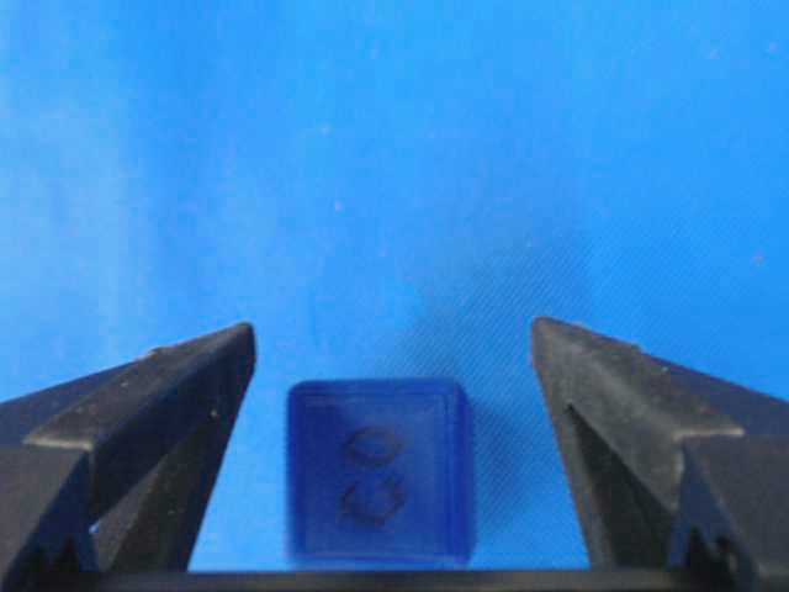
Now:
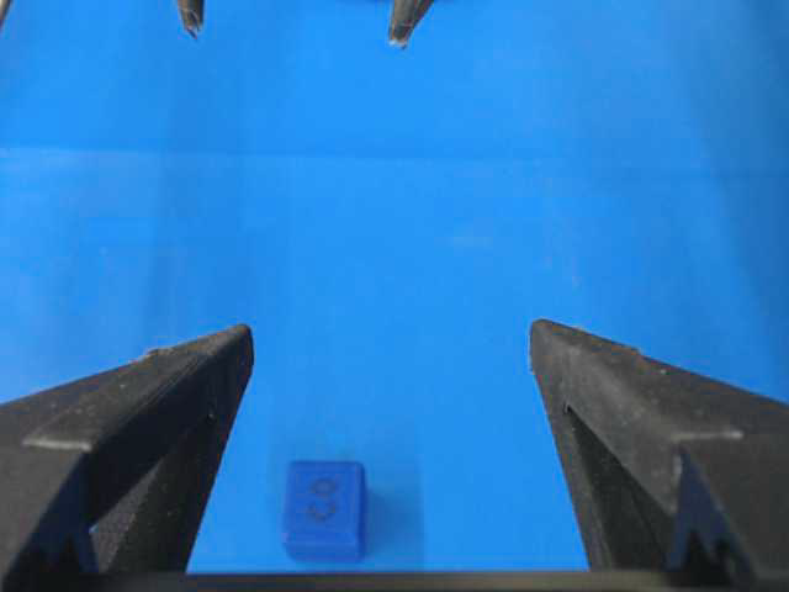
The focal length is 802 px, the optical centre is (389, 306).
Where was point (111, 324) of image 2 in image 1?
out of view
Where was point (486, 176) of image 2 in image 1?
out of view
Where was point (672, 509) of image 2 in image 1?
on the gripper
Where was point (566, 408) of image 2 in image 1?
on the gripper
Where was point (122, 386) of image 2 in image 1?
on the gripper
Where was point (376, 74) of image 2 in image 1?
out of view
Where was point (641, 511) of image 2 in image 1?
on the gripper
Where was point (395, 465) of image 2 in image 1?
hidden
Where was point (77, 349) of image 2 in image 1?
out of view
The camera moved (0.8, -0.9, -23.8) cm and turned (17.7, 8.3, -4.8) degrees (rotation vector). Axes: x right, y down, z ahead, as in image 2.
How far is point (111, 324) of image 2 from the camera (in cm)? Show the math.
Match in image 1: out of view, so can't triangulate
Depth ≈ 46.5 cm
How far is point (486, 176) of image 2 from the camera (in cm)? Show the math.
Match in image 1: out of view, so can't triangulate
Depth ≈ 52.4 cm
